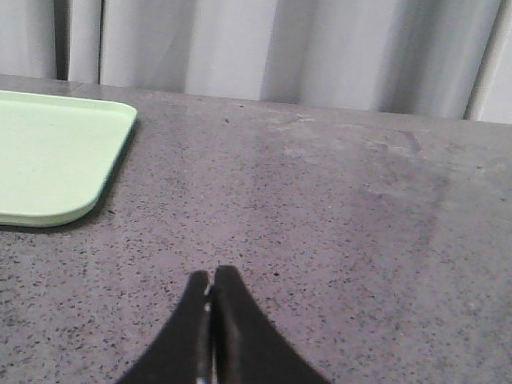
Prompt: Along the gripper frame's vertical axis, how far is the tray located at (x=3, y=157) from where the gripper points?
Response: 50 mm down

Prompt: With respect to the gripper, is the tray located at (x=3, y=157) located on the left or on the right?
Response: left

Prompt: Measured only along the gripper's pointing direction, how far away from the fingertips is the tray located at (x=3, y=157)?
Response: approx. 271 mm

